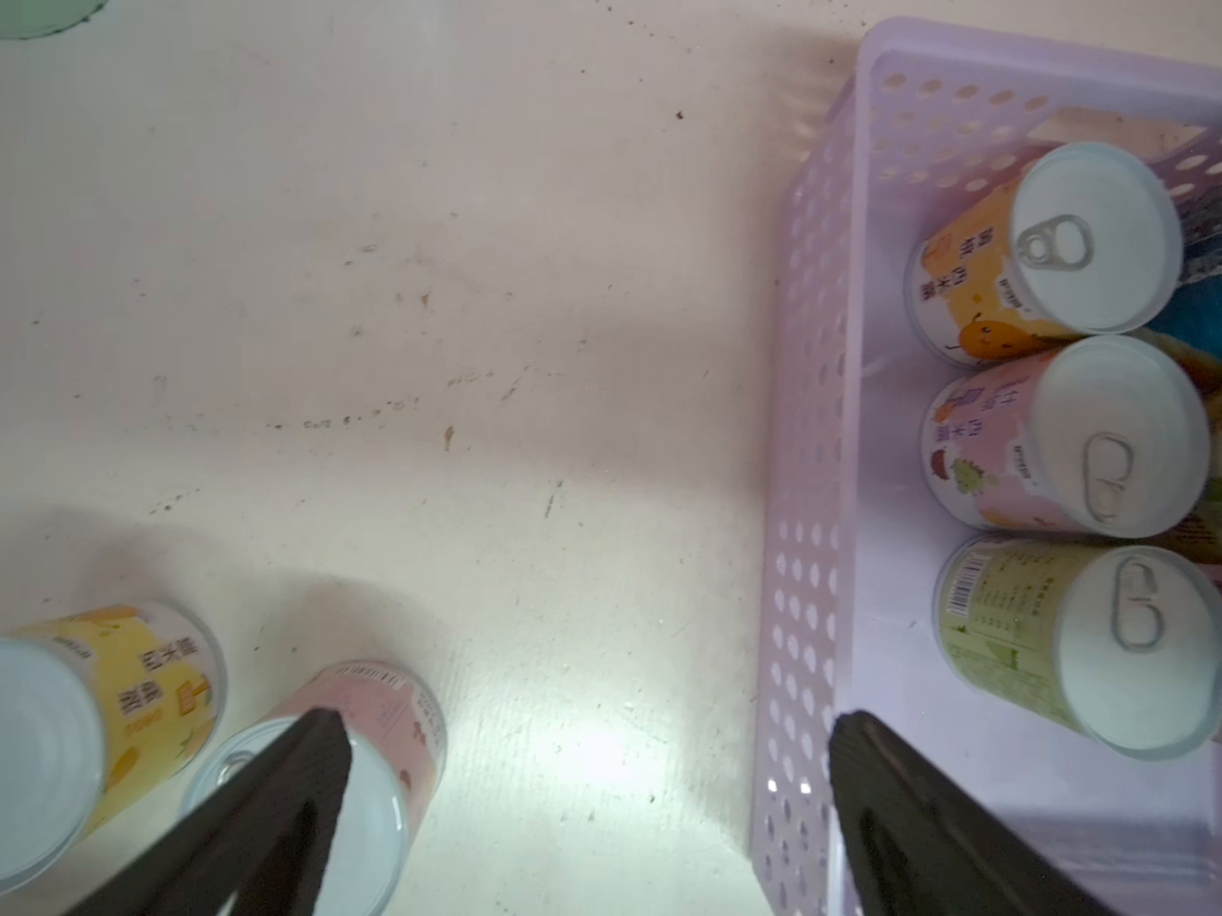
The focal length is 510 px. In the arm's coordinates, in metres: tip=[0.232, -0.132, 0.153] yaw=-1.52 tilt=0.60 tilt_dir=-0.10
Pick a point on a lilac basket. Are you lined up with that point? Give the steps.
Lilac basket: at (1187, 838)
Spot straight below the gripper: (553, 606)
Offset right in the image ~ 0.313 m
Offset up in the image ~ -0.110 m
Image right, in the arm's axes = (cos(yaw), sin(yaw)) = (cos(-1.52), sin(-1.52)) = (0.051, -0.999)
Image up, in the arm's axes = (-sin(yaw), cos(yaw)) = (0.999, 0.051)
Move = offset right * image right + offset up * image up = 0.313 * (0.051, -0.999) + (-0.110) * (0.999, 0.051) = (-0.094, -0.318) m
Goal = tip + move = (0.232, -0.132) + (-0.094, -0.318) = (0.138, -0.450) m
Length of the move = sqrt((-0.094)**2 + (-0.318)**2) = 0.332 m
Lined up (within 0.02 m)? 0.332 >= 0.02, so no
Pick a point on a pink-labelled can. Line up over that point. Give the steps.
Pink-labelled can: at (1065, 441)
Spot straight below the gripper: (553, 606)
Offset right in the image ~ 0.199 m
Offset up in the image ~ 0.065 m
Image right, in the arm's axes = (cos(yaw), sin(yaw)) = (cos(-1.52), sin(-1.52)) = (0.051, -0.999)
Image up, in the arm's axes = (-sin(yaw), cos(yaw)) = (0.999, 0.051)
Move = offset right * image right + offset up * image up = 0.199 * (0.051, -0.999) + 0.065 * (0.999, 0.051) = (0.075, -0.195) m
Goal = tip + move = (0.232, -0.132) + (0.075, -0.195) = (0.307, -0.327) m
Length of the move = sqrt(0.075**2 + (-0.195)**2) = 0.209 m
Lined up before moving (within 0.02 m)? 0.209 >= 0.02, so no
